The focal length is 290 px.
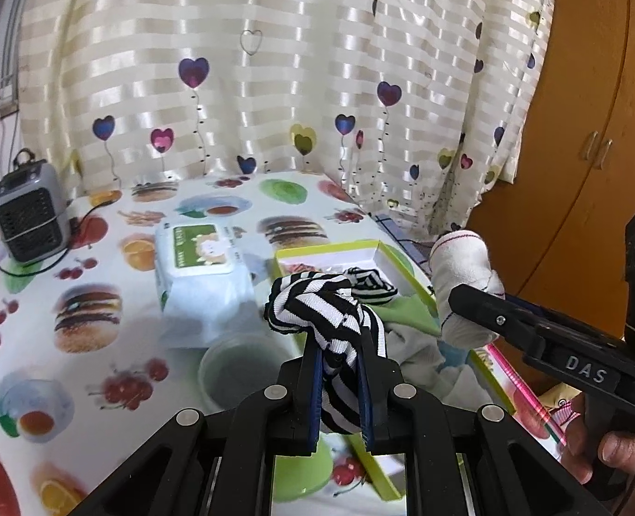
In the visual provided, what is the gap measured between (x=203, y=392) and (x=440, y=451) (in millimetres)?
159

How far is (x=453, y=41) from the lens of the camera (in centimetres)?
52.8

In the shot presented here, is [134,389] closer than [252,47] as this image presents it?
Yes

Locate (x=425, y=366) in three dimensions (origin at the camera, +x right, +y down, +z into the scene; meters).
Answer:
(0.085, 0.086, 0.204)

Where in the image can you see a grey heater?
(27,216)

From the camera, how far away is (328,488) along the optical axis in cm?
16.8

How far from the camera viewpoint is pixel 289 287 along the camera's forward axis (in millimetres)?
123

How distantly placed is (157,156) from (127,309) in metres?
0.341

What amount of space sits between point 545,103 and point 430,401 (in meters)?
1.003

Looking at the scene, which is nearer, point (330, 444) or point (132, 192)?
point (330, 444)

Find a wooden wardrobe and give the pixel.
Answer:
[606, 132]

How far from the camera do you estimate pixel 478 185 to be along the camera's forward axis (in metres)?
0.795

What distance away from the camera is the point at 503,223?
836 millimetres

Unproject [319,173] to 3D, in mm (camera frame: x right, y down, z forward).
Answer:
(4, -191, 629)

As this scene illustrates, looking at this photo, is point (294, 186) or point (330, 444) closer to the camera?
point (330, 444)

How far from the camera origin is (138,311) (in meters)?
0.262

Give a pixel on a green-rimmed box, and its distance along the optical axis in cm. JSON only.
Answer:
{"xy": [327, 251], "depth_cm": 36.3}

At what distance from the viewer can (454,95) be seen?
651 millimetres

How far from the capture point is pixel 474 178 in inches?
31.23

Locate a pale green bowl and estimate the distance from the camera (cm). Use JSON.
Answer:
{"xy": [239, 369], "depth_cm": 18.6}

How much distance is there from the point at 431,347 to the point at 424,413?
17.0 cm
